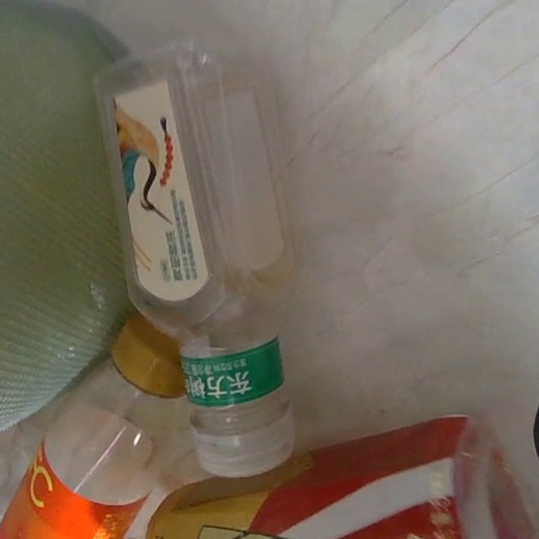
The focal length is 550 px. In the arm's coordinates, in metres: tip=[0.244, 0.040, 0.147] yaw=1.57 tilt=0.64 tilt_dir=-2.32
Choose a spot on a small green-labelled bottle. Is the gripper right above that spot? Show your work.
Small green-labelled bottle: at (230, 391)
Going straight down, the gripper lands at: (430, 280)
Gap right in the image ≈ -0.063 m
Gap up in the image ≈ -0.039 m
Image right, in the arm's axes = (cos(yaw), sin(yaw)) = (cos(1.57), sin(1.57)) = (0.001, 1.000)
Image up, in the arm's axes = (-sin(yaw), cos(yaw)) = (-1.000, 0.001)
Move = gap right * image right + gap up * image up = -0.063 * (0.001, 1.000) + (-0.039) * (-1.000, 0.001) = (0.039, -0.063) m
Goal = tip + move = (0.244, 0.040) + (0.039, -0.063) = (0.283, -0.023) m
Distance to move = sqrt(0.039^2 + (-0.063)^2) = 0.074 m
Lined up (within 0.02 m)? 0.074 >= 0.02, so no
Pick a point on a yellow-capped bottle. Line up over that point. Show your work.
Yellow-capped bottle: at (92, 455)
Going straight down, the gripper lands at: (430, 280)
Gap right in the image ≈ -0.136 m
Gap up in the image ≈ -0.081 m
Image right, in the arm's axes = (cos(yaw), sin(yaw)) = (cos(1.57), sin(1.57)) = (0.001, 1.000)
Image up, in the arm's axes = (-sin(yaw), cos(yaw)) = (-1.000, 0.001)
Move = gap right * image right + gap up * image up = -0.136 * (0.001, 1.000) + (-0.081) * (-1.000, 0.001) = (0.081, -0.136) m
Goal = tip + move = (0.244, 0.040) + (0.081, -0.136) = (0.325, -0.096) m
Distance to move = sqrt(0.081^2 + (-0.136)^2) = 0.158 m
Lined up before the move (within 0.02 m)? 0.158 >= 0.02, so no
